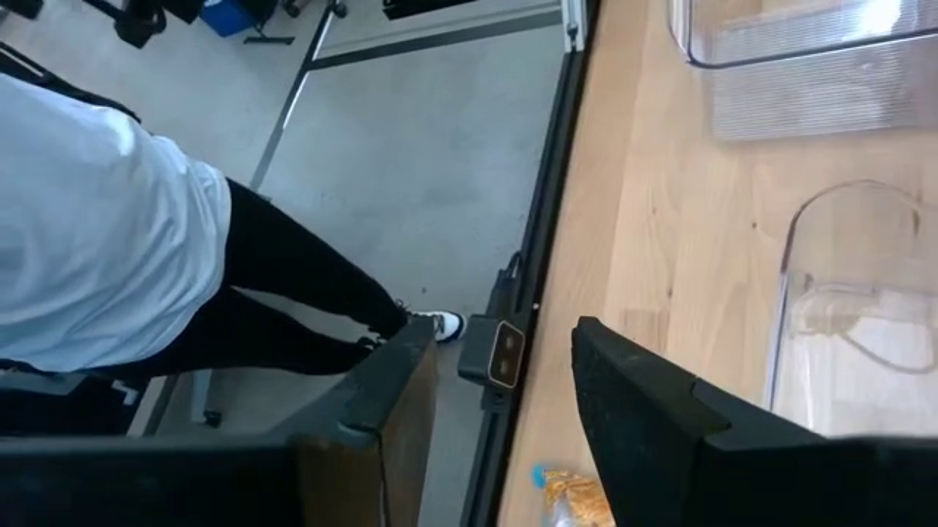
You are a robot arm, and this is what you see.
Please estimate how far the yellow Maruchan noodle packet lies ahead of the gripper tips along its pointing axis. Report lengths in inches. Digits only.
5.1
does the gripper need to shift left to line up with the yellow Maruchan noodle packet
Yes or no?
no
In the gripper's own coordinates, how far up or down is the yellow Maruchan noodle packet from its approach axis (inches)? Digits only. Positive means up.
-7.2
